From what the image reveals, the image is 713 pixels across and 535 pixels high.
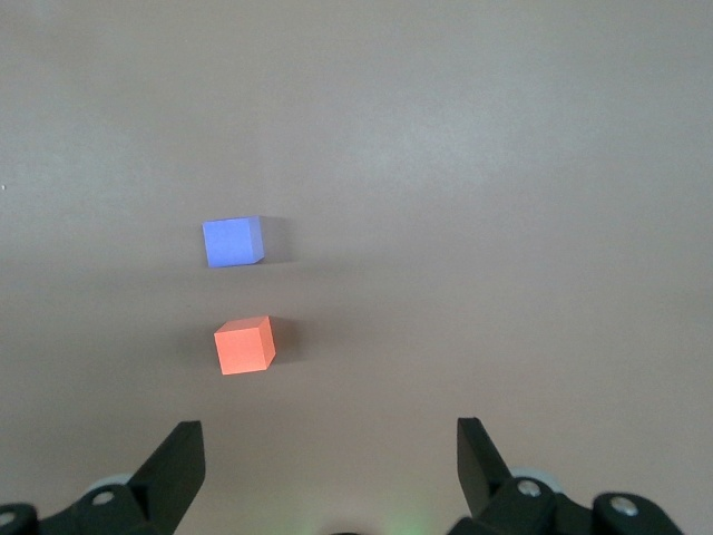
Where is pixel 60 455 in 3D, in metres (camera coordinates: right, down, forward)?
(-0.475, 0.296, 0.679)

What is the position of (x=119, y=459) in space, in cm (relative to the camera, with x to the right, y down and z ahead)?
(-38.1, 30.3, 67.8)

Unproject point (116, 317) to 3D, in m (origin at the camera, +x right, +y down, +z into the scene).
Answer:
(-0.362, 0.071, 0.638)

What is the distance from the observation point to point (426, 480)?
2.219ft

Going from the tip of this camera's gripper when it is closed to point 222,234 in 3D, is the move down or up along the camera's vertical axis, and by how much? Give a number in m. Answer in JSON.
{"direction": "up", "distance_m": 0.104}

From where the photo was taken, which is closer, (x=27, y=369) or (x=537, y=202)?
(x=537, y=202)

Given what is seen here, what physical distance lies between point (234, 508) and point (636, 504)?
734 millimetres

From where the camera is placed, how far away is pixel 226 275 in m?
0.624

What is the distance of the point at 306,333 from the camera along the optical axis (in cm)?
63.7

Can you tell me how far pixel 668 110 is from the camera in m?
0.572

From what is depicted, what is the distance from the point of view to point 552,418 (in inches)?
25.74

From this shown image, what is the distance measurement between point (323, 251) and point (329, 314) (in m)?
0.094

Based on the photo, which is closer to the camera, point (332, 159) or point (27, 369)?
point (332, 159)

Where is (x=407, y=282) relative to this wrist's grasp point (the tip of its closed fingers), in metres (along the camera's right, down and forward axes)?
(0.080, -0.041, 0.457)

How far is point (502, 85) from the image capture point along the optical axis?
0.570 metres

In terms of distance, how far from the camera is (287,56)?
1.867 feet

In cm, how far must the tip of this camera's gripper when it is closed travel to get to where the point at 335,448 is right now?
55.2

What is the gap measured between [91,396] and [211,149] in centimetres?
42.3

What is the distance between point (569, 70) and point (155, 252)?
2.043 ft

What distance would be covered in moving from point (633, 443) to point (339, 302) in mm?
503

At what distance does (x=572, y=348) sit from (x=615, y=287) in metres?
0.108

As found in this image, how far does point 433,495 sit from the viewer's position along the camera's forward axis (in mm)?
680

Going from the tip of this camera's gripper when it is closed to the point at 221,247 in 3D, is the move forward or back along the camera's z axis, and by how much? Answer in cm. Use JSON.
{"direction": "forward", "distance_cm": 38.8}

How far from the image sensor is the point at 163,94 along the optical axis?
580mm

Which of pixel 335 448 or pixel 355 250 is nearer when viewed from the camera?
pixel 355 250
